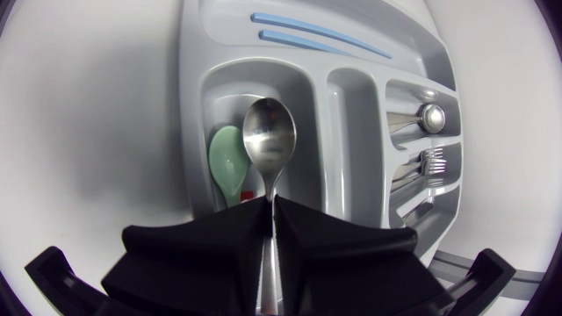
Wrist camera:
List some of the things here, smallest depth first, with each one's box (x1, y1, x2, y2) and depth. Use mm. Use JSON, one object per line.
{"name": "green spoon", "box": [208, 126, 249, 207], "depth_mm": 112}
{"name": "red object", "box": [240, 191, 254, 201], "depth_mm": 122}
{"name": "gray cutlery tray", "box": [180, 0, 463, 264], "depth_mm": 146}
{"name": "metal fork", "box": [393, 147, 446, 180], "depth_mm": 224}

